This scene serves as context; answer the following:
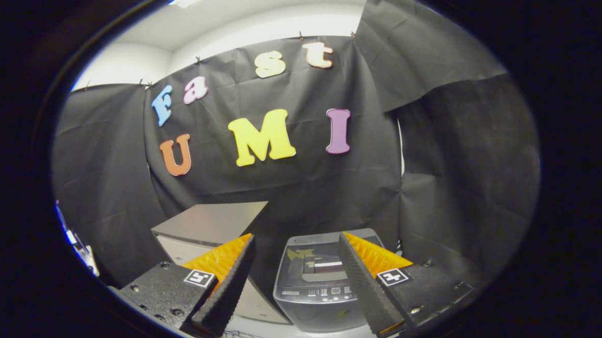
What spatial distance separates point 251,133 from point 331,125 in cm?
37.7

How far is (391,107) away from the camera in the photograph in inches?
26.77

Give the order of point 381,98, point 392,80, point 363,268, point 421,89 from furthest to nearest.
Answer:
point 381,98
point 392,80
point 421,89
point 363,268

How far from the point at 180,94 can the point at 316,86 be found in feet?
2.640

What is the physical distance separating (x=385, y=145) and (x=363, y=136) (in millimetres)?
123

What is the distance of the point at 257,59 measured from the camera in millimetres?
671

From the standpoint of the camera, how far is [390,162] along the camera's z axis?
0.724 meters

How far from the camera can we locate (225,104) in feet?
2.333

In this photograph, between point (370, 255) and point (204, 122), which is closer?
point (370, 255)

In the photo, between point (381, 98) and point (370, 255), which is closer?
point (370, 255)

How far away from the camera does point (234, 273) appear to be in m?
0.078

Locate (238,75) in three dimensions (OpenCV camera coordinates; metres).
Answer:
(-0.324, -0.567, 0.687)

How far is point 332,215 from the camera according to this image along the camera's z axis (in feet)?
2.697

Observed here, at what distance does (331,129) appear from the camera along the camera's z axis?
2.440 ft

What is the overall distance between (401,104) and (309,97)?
0.445 m

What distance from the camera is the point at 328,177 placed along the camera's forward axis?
31.09 inches

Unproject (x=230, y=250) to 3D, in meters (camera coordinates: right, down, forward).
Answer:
(-0.057, 0.076, 0.110)
